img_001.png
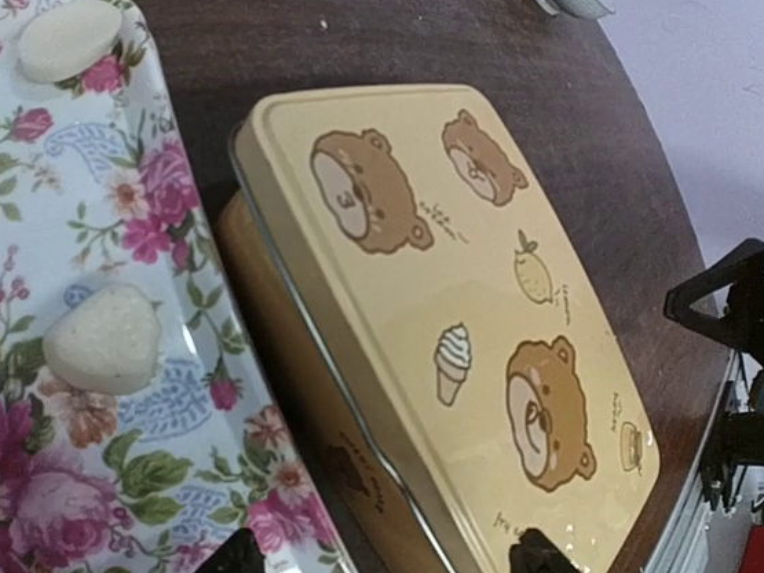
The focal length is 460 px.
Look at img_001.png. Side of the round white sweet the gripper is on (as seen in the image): right
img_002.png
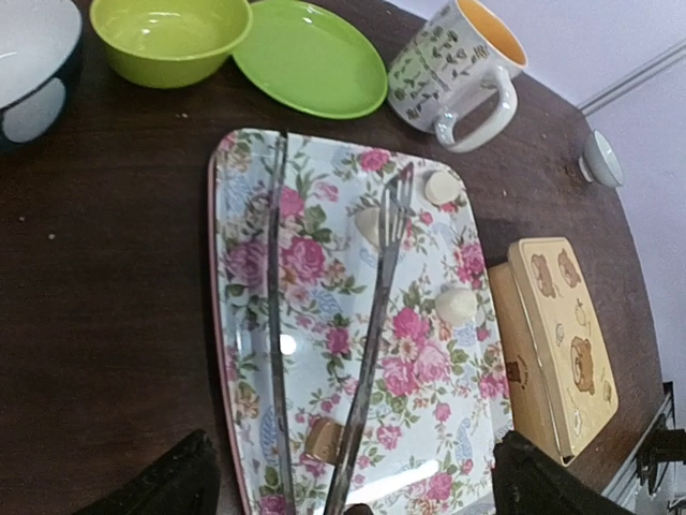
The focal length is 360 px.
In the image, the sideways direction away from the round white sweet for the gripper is left.
